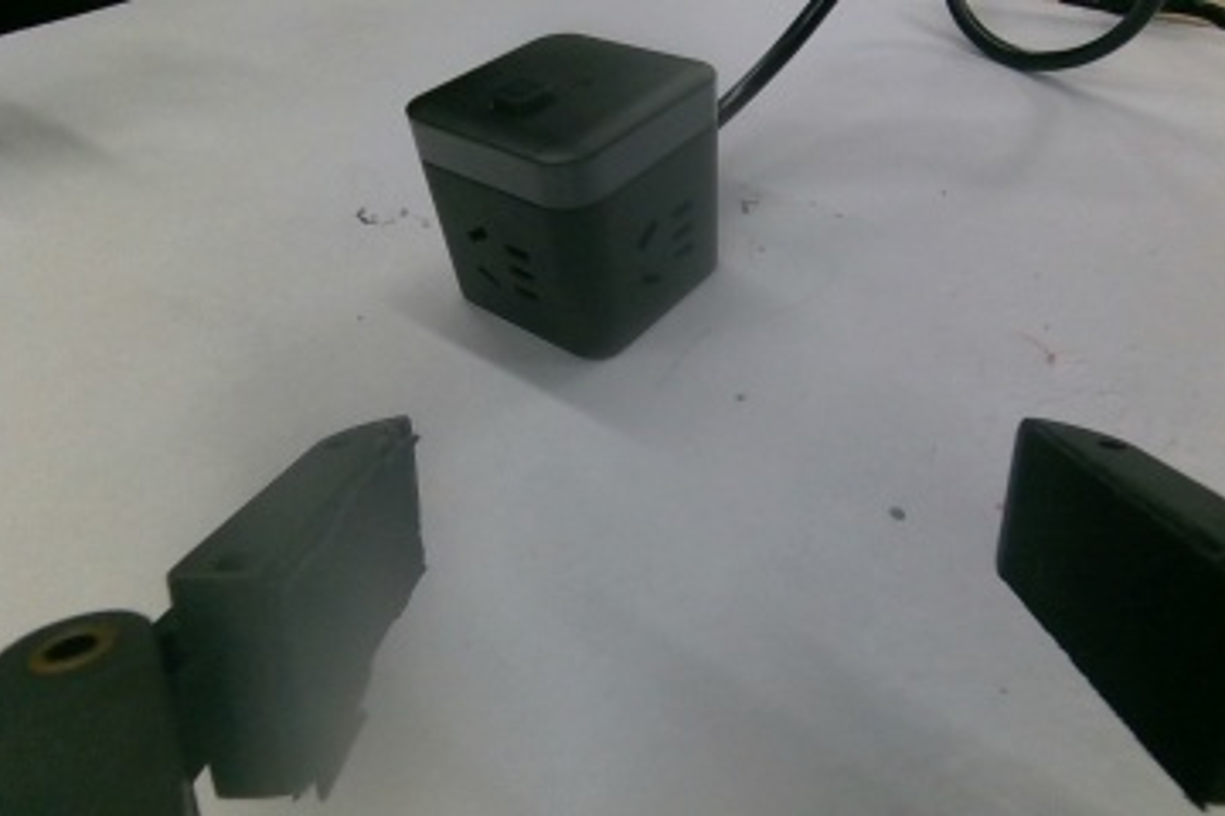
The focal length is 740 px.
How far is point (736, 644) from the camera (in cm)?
13.7
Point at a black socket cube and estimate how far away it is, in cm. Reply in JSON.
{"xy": [566, 137], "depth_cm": 15.8}
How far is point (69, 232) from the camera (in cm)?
26.5
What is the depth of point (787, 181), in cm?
24.9
